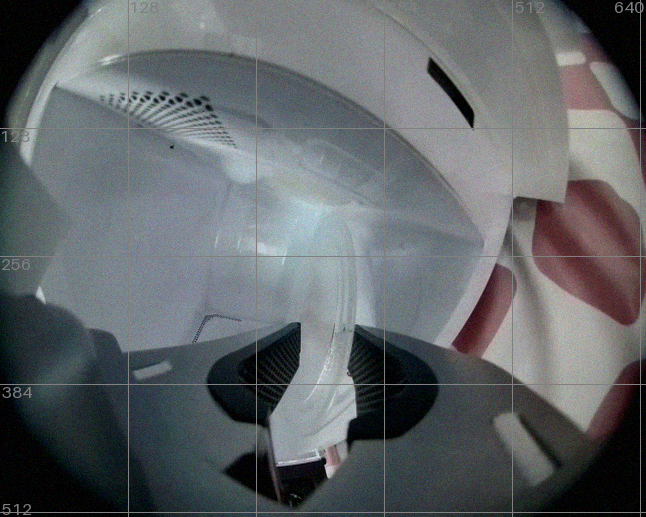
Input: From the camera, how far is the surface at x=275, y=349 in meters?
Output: 0.07
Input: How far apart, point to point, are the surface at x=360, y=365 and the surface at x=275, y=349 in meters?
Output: 0.05
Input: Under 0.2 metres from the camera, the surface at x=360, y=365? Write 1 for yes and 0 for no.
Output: 1
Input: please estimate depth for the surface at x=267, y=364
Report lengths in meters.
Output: 0.07
